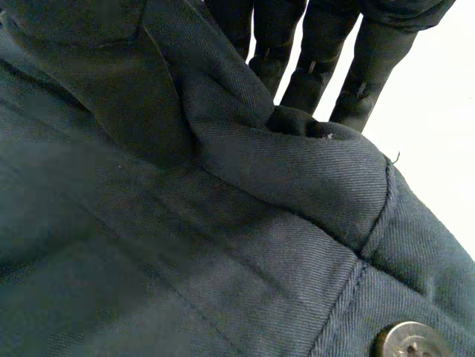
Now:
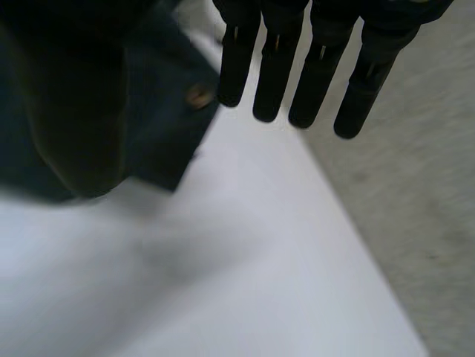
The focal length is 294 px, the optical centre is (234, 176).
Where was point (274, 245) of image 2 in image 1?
out of view
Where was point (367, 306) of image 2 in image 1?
out of view
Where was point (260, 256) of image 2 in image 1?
out of view
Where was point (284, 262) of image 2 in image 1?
out of view
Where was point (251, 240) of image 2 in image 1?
out of view
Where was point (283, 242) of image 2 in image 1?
out of view
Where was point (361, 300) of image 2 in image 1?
out of view
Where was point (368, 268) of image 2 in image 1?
out of view
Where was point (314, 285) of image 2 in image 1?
out of view
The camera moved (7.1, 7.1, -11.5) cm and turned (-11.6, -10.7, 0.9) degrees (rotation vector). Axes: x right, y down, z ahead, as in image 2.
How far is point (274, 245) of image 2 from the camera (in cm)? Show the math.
Match in image 1: out of view, so can't triangulate
Depth by eye ≈ 47.9 cm
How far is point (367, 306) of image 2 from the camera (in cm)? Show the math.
Match in image 1: out of view, so can't triangulate
Depth by eye ≈ 54.2 cm
